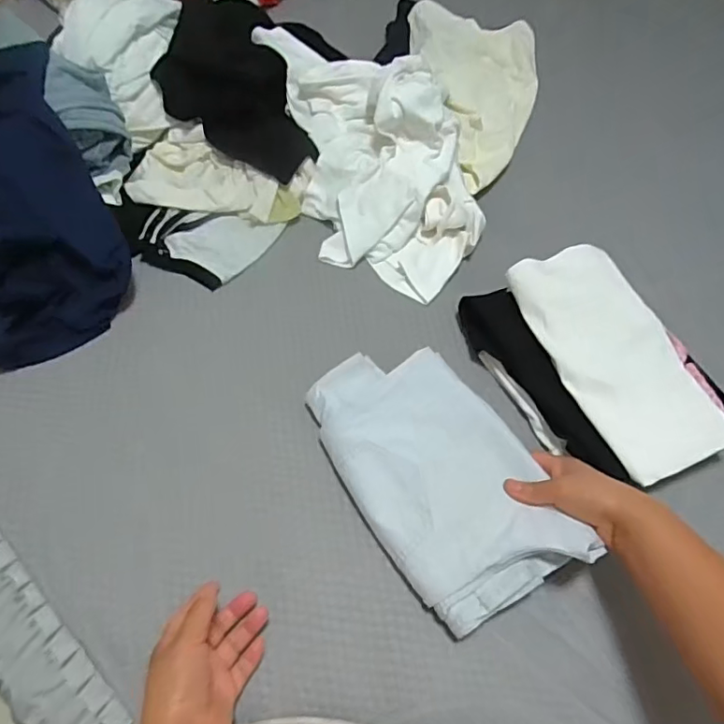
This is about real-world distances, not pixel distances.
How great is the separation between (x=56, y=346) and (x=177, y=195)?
0.250 metres

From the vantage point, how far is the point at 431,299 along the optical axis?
707 mm

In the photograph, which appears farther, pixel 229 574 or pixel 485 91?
pixel 485 91

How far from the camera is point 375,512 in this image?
536mm

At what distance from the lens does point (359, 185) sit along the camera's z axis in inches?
28.35

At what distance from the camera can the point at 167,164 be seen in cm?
74.7

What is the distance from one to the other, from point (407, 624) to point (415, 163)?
54.6 cm

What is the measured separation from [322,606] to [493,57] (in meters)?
0.897

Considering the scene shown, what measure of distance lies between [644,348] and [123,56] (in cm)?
75.6

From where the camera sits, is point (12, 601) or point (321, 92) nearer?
point (12, 601)

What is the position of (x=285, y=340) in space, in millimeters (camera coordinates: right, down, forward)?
(-93, -26, 673)

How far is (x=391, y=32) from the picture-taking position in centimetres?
101.0

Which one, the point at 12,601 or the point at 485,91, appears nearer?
the point at 12,601

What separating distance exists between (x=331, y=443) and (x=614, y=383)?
0.313m

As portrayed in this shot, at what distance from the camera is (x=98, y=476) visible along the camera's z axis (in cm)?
56.2

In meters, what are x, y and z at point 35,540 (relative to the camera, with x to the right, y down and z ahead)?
(-0.307, 0.167, 0.519)

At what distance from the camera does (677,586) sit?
1.349 ft

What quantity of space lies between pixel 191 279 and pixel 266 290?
9.4 centimetres

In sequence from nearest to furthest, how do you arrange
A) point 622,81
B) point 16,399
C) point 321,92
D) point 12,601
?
point 12,601 < point 16,399 < point 321,92 < point 622,81

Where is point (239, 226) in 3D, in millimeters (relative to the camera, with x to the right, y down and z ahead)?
(-166, -184, 753)

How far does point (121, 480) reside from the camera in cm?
56.4

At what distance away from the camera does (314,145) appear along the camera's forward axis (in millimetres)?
755

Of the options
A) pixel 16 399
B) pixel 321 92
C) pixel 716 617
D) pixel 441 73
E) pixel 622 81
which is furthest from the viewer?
pixel 622 81
